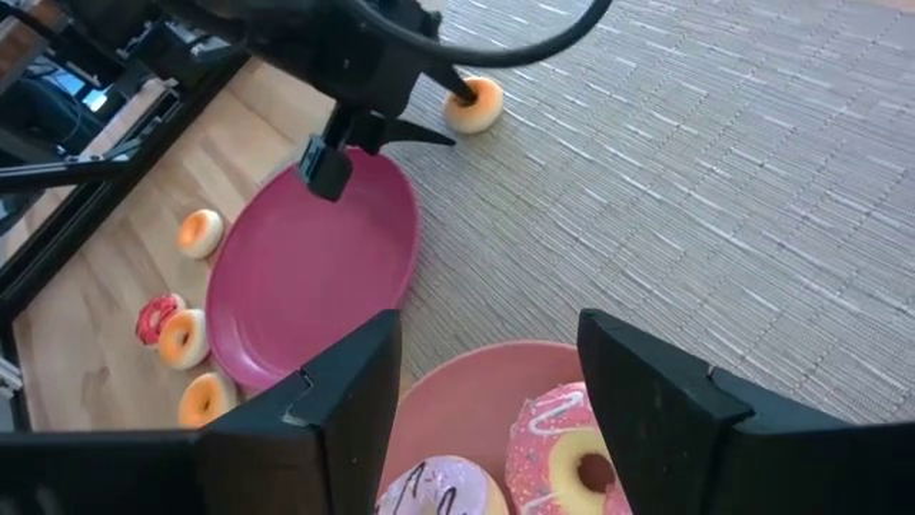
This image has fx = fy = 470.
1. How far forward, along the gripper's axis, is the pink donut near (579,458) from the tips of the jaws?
3.0 in
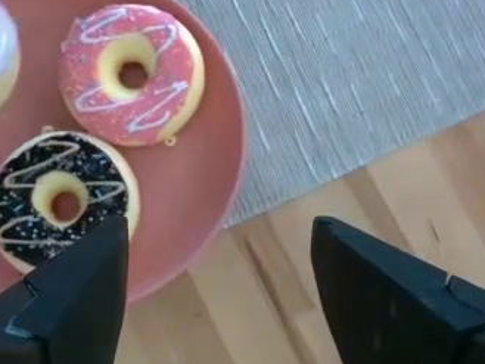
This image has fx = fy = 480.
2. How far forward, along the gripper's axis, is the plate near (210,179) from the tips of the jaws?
6.6 in
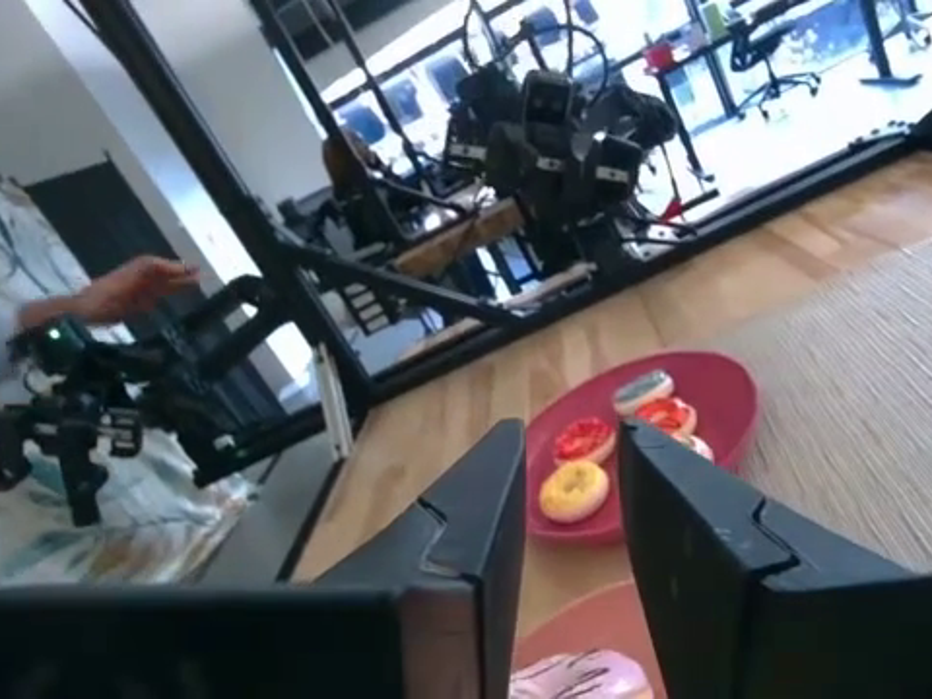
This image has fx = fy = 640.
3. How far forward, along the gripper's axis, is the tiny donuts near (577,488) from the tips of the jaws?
10.6 in
